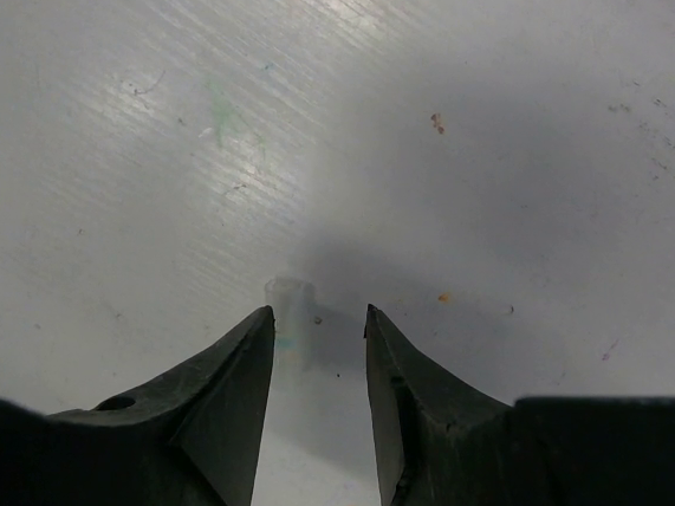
### Estimate the distance between the camera and point (500,136).
It's 133 mm away.

### From this vantage point, how far off is point (201,408)?
I'd estimate 74 mm.

### I need the actual distance from point (201,408) to point (368,194), not the on-screen one.
About 88 mm, straight-line.

### closer to camera: point (387,440) or point (365,201)?
Pretty sure it's point (387,440).

### Distance of point (507,234) relative to point (387,440)?
roughly 79 mm

